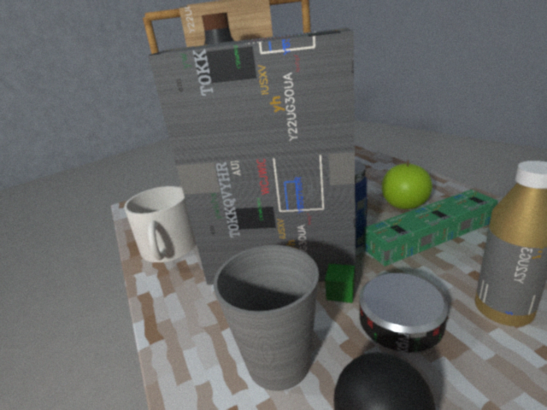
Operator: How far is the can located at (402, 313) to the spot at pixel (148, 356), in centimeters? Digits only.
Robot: 26.5
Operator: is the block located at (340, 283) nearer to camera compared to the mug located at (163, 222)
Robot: Yes
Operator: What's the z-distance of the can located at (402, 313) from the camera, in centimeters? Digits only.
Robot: 34.6
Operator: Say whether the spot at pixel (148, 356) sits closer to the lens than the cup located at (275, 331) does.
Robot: No
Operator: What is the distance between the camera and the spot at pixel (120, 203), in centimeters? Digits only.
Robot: 72.8
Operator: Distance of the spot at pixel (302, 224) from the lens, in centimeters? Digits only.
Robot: 41.3
